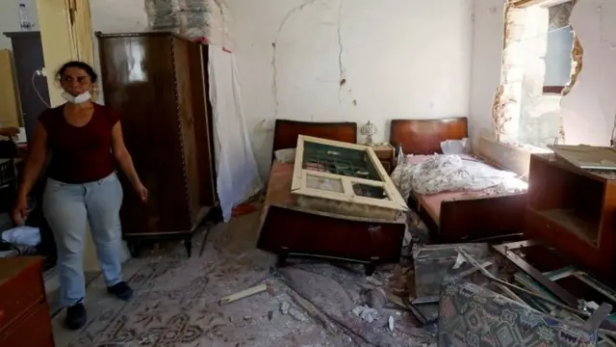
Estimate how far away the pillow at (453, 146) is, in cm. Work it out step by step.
Edge pixels: (440, 146), (470, 145)
True size ~ 31.8 cm
Size in pixels = sqrt((470 - 440)**2 + (146 - 145)**2) = 30 px
Focal length ~ 420 px
Depth = focal length * true size / size in pixels = 420 * 31.8 / 30 = 445.2 cm
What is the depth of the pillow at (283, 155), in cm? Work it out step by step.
Edge pixels: (274, 154), (295, 154)
True size ~ 20.1 cm
Size in pixels = 295 - 274 = 21 px
Depth = focal length * true size / size in pixels = 420 * 20.1 / 21 = 402.0 cm
